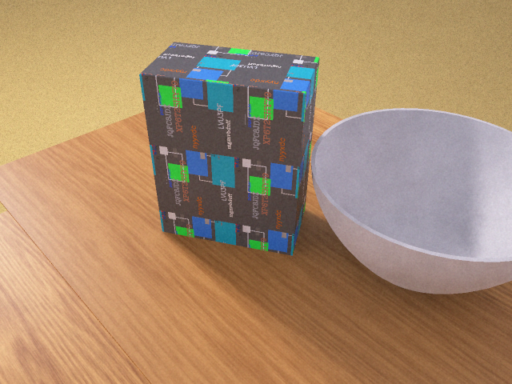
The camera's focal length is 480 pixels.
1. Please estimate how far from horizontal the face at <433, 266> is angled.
78°
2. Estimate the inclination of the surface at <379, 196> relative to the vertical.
40°
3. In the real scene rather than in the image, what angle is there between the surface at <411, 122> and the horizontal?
77°
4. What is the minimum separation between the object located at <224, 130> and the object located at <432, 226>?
0.6 cm
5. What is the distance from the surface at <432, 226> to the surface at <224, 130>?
27.1 cm
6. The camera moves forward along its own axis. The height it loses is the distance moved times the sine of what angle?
38°
